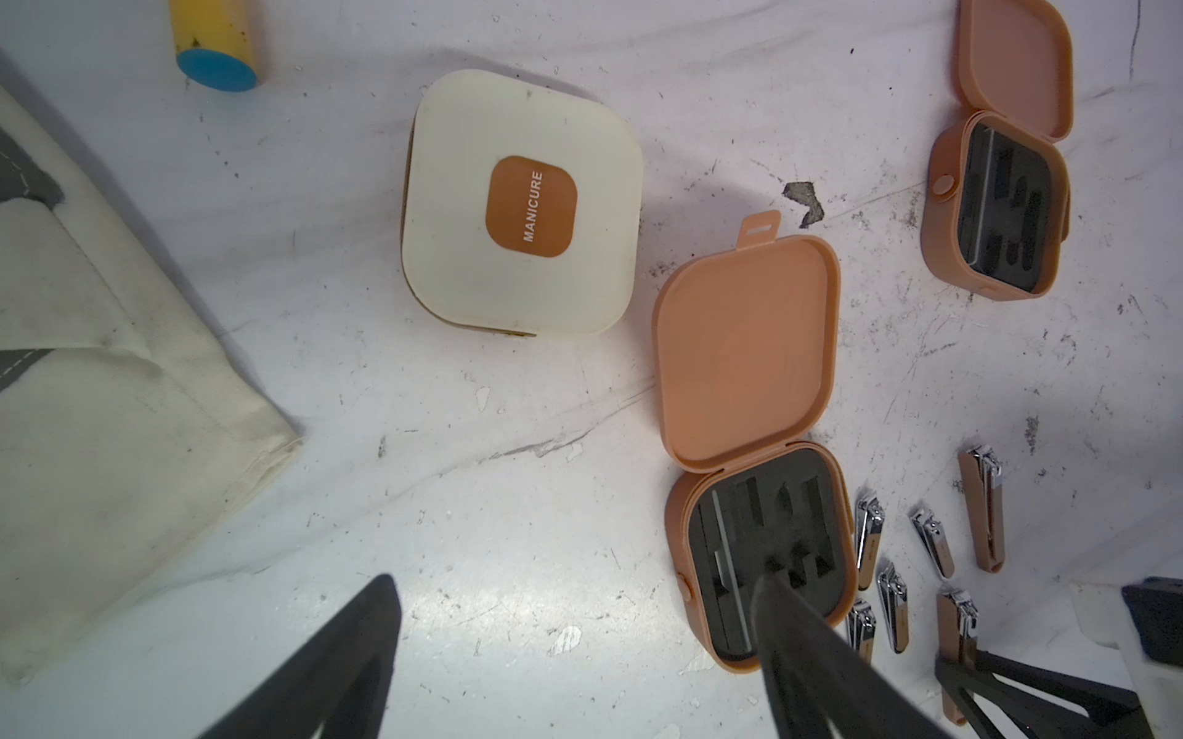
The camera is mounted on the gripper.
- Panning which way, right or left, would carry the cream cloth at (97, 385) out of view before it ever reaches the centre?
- right
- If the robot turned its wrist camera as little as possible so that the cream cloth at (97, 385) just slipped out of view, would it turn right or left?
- right
